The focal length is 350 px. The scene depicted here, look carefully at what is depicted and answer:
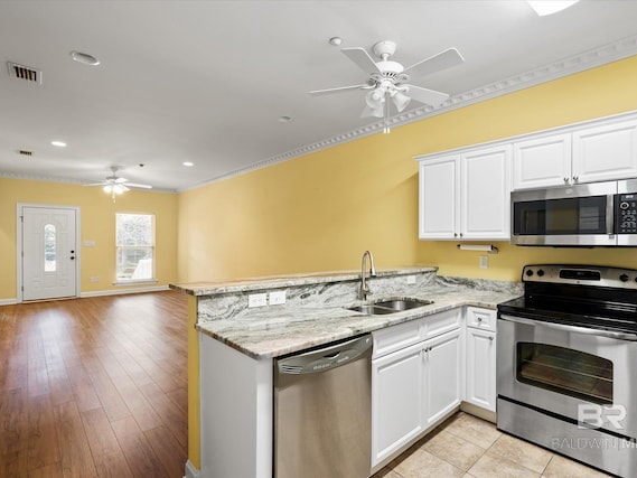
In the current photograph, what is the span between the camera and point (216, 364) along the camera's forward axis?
179cm

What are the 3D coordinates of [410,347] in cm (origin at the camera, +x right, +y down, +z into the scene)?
(58, 69, 216)

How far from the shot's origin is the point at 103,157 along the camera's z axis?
5.88 metres

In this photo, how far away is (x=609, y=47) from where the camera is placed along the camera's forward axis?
2.43 m

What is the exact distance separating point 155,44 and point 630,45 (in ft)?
11.2

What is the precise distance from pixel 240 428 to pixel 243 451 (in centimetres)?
10

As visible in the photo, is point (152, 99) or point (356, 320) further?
point (152, 99)

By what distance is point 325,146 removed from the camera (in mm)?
4820

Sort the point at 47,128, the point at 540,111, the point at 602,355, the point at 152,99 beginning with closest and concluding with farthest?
the point at 602,355, the point at 540,111, the point at 152,99, the point at 47,128

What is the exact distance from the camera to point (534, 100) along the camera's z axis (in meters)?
2.87

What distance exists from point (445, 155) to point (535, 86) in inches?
35.8

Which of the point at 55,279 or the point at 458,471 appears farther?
the point at 55,279

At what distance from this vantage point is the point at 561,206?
7.71 ft

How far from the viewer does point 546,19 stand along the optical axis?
2.19 metres

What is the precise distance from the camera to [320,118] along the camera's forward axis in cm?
400

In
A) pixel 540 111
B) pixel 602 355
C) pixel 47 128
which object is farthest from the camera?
pixel 47 128

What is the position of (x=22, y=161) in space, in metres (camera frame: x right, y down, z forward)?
(-5.17, -1.35, 6.27)

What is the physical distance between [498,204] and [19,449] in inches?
149

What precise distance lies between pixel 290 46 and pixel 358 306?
1.98m

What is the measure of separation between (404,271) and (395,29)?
189 cm

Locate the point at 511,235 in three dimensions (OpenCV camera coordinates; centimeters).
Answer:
(149, -3, 262)

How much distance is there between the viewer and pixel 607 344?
1942mm

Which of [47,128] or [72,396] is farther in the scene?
[47,128]
